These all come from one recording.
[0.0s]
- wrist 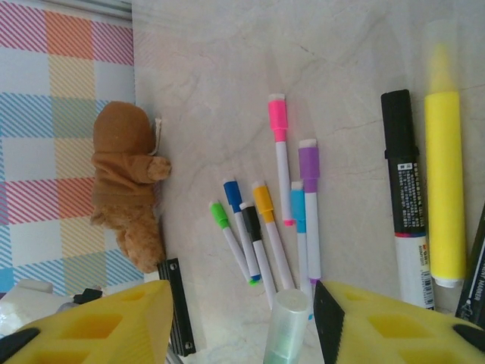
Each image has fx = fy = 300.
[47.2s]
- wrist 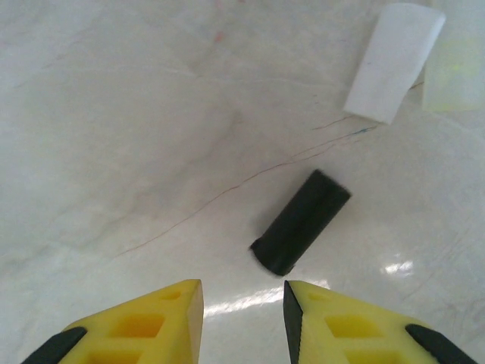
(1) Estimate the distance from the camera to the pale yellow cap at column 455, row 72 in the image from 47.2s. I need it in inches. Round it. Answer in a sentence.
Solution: It's roughly 4 inches from the lens.
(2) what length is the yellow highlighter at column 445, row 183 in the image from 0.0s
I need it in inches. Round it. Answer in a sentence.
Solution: My estimate is 5 inches.
